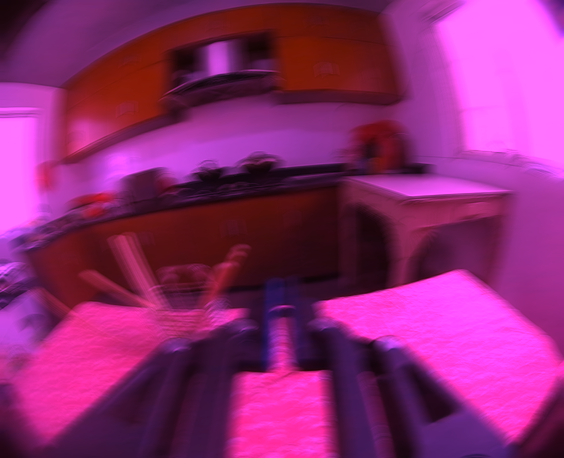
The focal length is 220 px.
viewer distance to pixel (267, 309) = 9 cm
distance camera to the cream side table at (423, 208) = 65 cm
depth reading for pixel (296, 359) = 7 cm
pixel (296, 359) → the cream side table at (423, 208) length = 77 cm
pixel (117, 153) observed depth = 173 cm
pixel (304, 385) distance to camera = 27 cm
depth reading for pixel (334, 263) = 160 cm
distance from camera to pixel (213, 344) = 7 cm
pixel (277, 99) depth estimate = 166 cm
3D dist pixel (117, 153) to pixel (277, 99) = 175 cm
